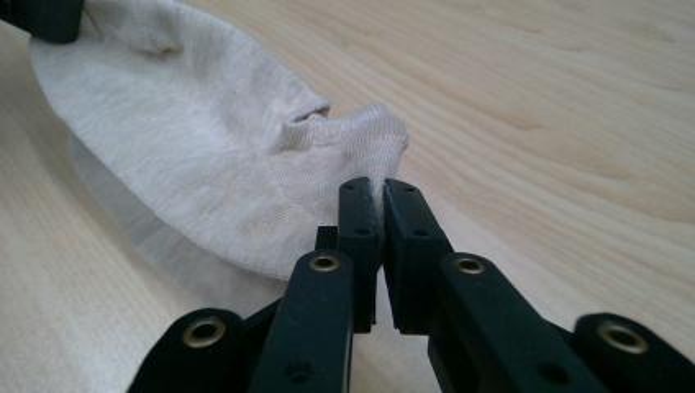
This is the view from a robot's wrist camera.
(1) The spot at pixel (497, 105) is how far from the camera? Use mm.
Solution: 211 millimetres
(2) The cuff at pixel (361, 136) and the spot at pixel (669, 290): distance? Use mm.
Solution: 142 millimetres
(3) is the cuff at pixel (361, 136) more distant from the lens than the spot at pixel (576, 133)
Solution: no
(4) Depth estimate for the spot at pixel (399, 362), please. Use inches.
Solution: 5.0 inches
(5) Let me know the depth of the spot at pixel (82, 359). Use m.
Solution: 0.123 metres
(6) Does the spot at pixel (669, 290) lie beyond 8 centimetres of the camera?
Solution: yes
